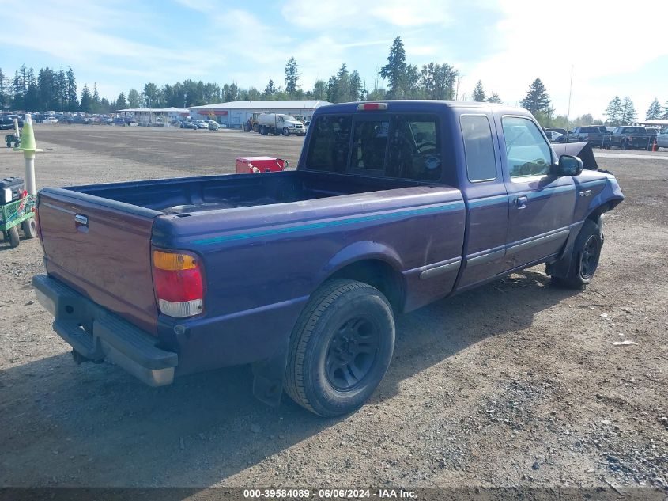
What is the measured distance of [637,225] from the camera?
10.3 metres

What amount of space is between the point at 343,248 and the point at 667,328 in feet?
12.1

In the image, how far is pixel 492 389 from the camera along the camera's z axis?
4020 mm

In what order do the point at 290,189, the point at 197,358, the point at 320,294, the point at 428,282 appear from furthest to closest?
the point at 290,189 > the point at 428,282 > the point at 320,294 > the point at 197,358

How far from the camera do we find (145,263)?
9.39 ft

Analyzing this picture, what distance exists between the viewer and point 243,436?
341cm

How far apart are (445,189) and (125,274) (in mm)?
2391

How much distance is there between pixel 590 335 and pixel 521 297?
113cm

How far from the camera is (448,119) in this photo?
4395 millimetres

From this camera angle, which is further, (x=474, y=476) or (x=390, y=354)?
(x=390, y=354)

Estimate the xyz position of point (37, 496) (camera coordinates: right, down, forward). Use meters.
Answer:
(-1.52, 1.26, 2.82)

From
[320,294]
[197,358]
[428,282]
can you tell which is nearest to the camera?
[197,358]

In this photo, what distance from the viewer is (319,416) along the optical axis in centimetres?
356

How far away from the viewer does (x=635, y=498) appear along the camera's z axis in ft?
9.52

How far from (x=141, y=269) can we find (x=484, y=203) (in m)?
2.74

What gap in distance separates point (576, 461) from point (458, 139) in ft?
8.05

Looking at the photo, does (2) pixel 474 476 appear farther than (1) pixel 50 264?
No

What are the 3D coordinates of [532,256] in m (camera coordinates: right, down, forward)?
(1.91, 0.05, 5.29)

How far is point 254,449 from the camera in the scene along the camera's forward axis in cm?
328

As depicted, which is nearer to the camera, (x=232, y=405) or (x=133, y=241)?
(x=133, y=241)

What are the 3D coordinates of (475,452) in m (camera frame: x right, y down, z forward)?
(0.84, 1.20, 3.26)

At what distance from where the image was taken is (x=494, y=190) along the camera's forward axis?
15.0ft

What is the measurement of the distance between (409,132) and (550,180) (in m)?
1.62
